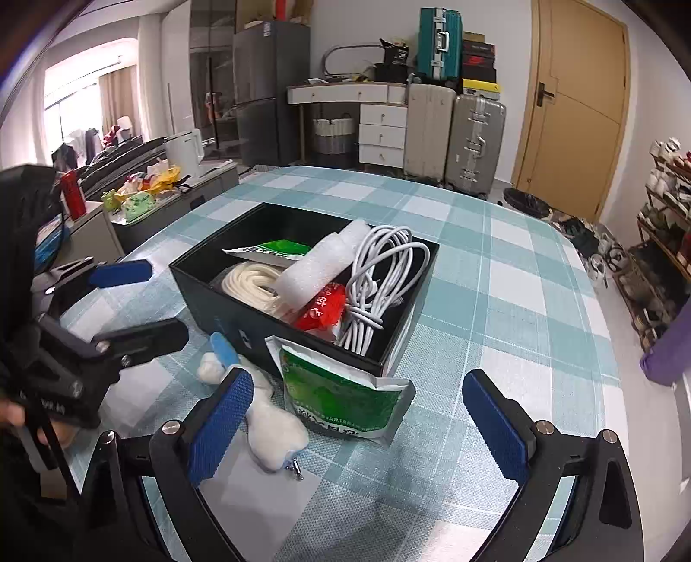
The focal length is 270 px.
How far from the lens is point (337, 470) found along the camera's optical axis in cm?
14.1

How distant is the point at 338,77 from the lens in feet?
4.877

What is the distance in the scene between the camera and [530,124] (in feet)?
4.615

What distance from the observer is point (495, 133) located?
1.264 metres

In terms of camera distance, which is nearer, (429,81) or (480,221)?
(480,221)

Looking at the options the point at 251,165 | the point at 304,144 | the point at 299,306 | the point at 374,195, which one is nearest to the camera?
the point at 299,306

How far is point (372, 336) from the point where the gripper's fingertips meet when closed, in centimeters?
4.6

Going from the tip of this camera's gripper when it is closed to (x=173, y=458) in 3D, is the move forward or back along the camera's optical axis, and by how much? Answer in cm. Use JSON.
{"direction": "back", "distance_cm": 7.9}

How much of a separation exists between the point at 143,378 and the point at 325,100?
209.1cm

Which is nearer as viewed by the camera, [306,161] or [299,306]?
[299,306]

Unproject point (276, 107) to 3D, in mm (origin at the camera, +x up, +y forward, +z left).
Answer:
(1570, 1676, 674)

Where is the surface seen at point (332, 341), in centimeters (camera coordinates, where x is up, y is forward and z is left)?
(-2.5, 16.2, 1.6)

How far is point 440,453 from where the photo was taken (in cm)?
14.8

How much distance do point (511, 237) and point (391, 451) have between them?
37.2 centimetres

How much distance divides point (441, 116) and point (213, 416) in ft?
6.146

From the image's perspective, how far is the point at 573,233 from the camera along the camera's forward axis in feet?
4.255

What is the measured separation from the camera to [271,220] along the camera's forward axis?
0.823 feet

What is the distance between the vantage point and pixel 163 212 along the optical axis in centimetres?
71.1

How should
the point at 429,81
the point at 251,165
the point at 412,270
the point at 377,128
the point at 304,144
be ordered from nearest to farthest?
the point at 412,270
the point at 429,81
the point at 377,128
the point at 304,144
the point at 251,165

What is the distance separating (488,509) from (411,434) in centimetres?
7.9

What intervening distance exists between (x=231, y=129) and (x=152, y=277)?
9.078 ft

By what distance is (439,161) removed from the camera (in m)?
1.583

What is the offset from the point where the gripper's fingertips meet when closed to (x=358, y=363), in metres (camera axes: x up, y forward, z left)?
(0.007, -0.009, 0.001)

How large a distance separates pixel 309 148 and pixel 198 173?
139.6 centimetres

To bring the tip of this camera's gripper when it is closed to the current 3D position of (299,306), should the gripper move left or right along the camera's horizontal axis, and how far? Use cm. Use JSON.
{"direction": "left", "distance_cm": 3.6}

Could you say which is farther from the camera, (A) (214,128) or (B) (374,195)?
(A) (214,128)

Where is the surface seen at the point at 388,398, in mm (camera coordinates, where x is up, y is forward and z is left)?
(-47, 119, -14)
